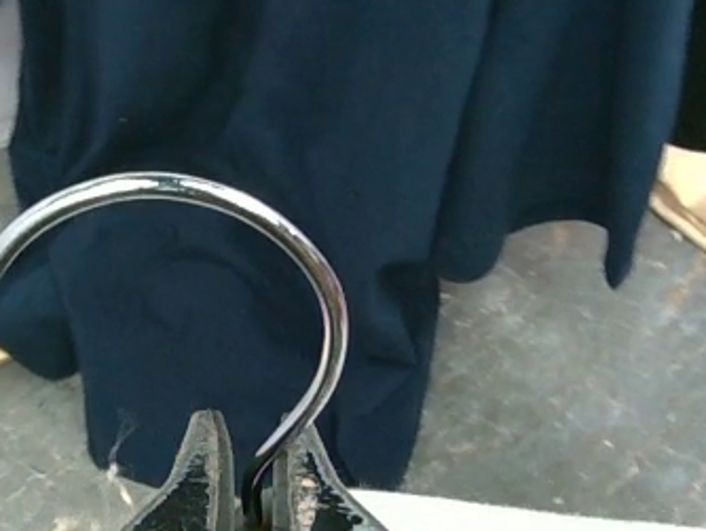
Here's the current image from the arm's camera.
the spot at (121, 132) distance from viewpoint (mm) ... 555
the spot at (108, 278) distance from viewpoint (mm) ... 558
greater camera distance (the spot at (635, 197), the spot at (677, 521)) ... spot at (677, 521)
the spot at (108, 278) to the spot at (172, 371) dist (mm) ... 78
